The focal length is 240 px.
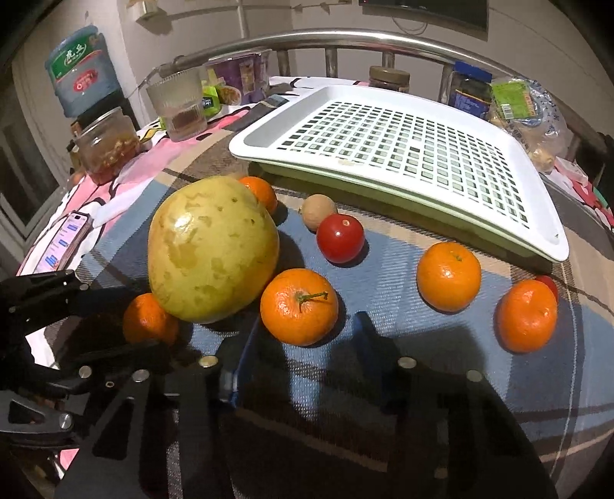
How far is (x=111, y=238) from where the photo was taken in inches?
6.93

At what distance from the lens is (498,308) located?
0.387ft

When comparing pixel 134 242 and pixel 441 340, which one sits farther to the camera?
pixel 134 242

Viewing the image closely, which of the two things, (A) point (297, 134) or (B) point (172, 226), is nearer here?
(B) point (172, 226)

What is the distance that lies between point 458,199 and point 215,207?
0.462ft

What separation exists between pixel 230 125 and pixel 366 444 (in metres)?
0.37

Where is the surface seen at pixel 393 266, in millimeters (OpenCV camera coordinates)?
(57, 6, 145)

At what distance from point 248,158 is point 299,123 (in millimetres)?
124

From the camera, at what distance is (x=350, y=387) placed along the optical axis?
105 millimetres

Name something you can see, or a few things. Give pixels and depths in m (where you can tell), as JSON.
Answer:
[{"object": "slotted white tray", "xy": [384, 127], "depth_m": 0.243}, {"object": "stemmed mandarin", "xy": [299, 305], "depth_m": 0.104}, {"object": "ribbed glass cup", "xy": [180, 106]}]

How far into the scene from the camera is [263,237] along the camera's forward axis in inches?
4.22

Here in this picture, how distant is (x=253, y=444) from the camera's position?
8.9 cm

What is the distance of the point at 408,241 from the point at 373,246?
0.090 feet

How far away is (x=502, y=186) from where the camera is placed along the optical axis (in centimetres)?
17.5

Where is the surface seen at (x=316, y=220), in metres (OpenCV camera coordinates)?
(0.008, -0.023, 0.152)

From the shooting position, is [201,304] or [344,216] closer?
[201,304]

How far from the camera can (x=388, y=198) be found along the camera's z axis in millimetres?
164

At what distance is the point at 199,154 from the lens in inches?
9.29
